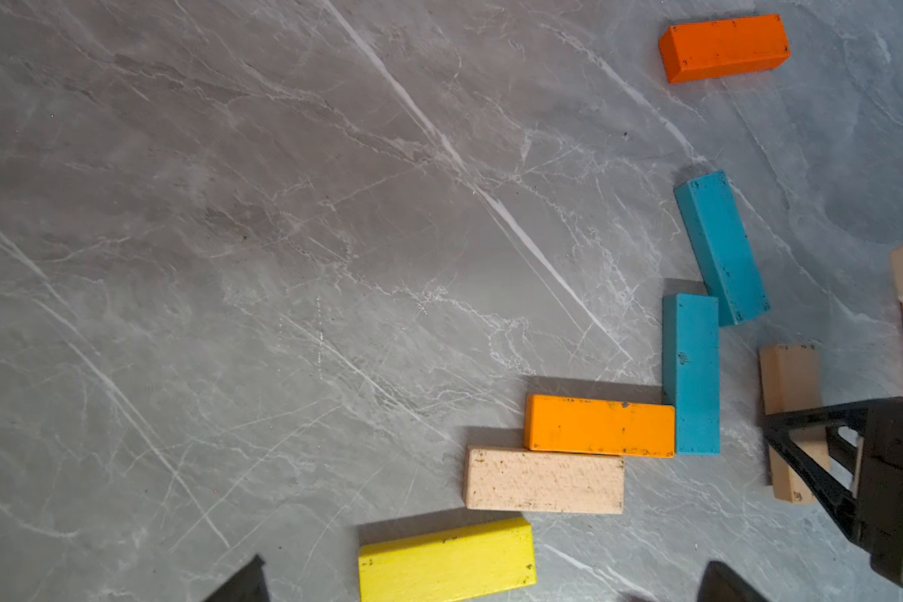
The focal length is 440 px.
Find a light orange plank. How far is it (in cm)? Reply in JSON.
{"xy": [599, 426], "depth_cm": 24.3}
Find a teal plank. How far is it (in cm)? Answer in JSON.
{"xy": [691, 374], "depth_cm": 25.9}
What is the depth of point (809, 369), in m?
0.273
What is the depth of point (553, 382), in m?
0.255
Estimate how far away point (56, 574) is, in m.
0.198
